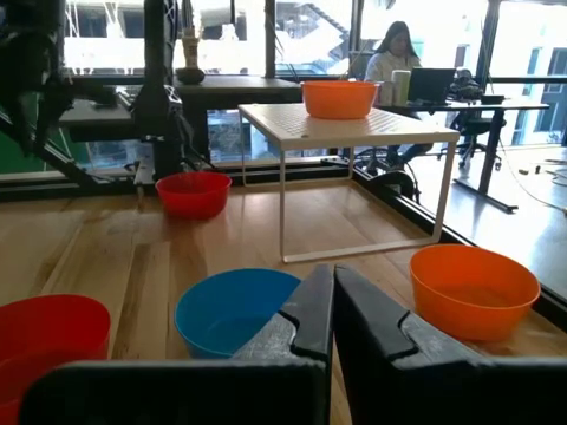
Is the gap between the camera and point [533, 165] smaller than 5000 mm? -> yes
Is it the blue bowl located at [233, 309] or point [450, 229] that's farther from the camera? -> point [450, 229]
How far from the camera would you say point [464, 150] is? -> 3422 mm
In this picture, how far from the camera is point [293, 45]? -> 3310 mm
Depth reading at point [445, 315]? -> 342 mm
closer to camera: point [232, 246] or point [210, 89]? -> point [232, 246]
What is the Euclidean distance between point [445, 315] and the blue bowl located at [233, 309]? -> 195 mm
